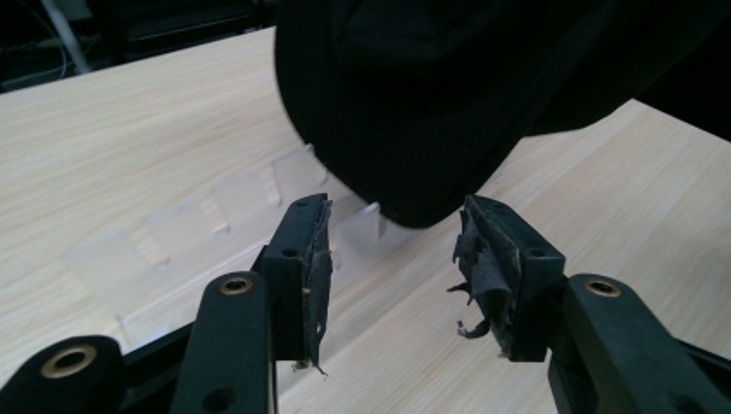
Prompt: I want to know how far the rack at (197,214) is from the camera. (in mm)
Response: around 212 millimetres

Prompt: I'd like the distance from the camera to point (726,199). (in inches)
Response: around 13.3 inches

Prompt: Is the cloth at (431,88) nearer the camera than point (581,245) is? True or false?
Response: true

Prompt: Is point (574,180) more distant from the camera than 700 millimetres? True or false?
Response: false

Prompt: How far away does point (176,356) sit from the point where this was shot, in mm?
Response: around 67 millimetres

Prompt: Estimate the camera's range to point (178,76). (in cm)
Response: around 41.4 centimetres

